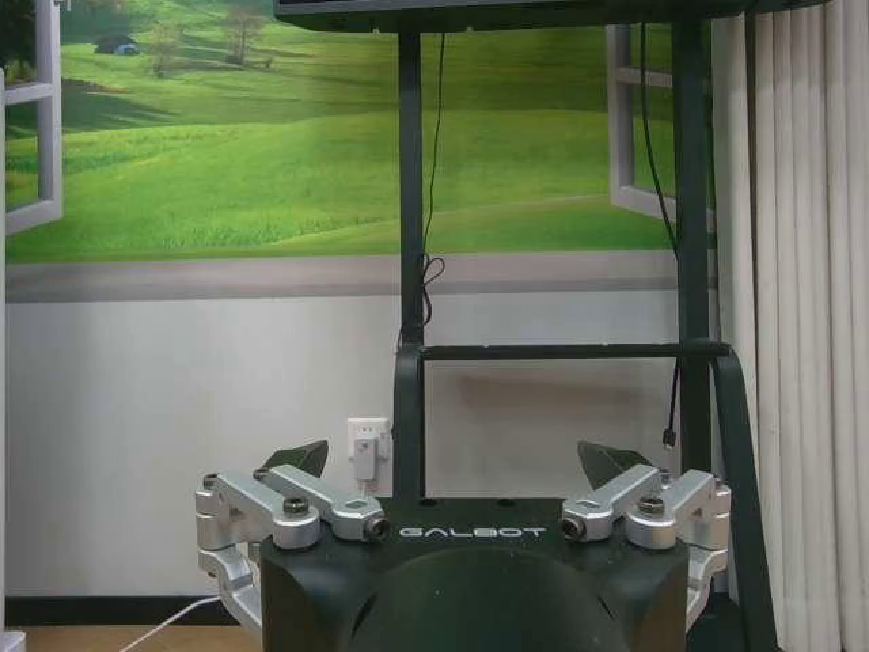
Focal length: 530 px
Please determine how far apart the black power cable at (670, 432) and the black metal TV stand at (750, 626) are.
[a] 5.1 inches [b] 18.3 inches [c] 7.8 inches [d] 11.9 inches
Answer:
d
